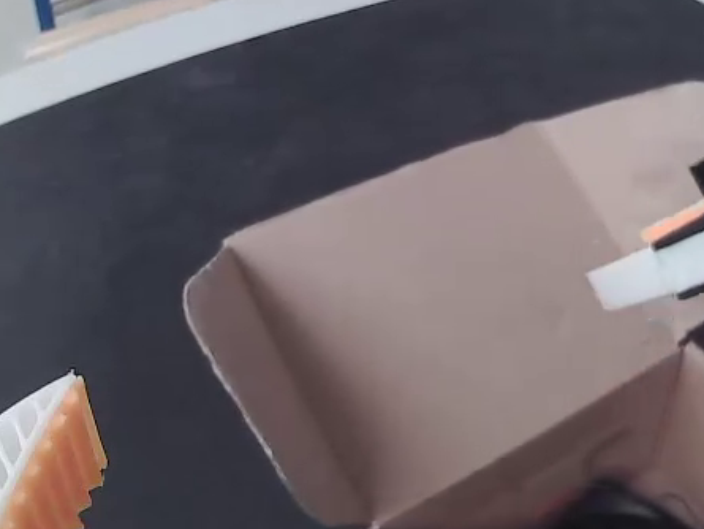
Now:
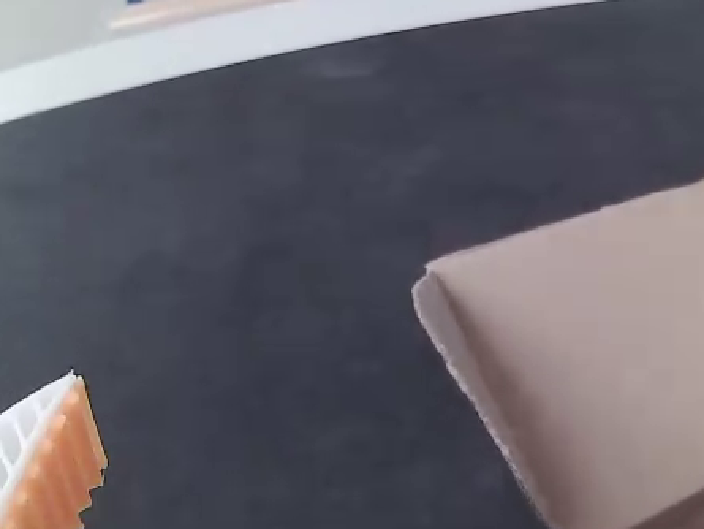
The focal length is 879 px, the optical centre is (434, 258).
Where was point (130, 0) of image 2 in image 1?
[43, 28]
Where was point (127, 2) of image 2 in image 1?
[40, 30]
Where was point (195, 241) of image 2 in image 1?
[72, 257]
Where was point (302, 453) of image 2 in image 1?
[167, 445]
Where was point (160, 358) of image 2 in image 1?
[42, 369]
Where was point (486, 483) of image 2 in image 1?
hidden
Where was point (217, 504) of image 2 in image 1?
[93, 498]
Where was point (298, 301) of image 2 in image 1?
[162, 303]
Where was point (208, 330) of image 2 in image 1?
[83, 338]
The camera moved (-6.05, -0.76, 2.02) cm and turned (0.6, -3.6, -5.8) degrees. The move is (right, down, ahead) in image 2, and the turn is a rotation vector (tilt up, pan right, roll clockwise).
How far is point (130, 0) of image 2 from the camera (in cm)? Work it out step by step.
In image 1: (43, 28)
Lens distortion: too large to triangulate
Estimated depth: about 283.7 cm
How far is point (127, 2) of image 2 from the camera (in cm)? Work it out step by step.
In image 1: (40, 30)
Lens distortion: too large to triangulate
Estimated depth: about 295.0 cm
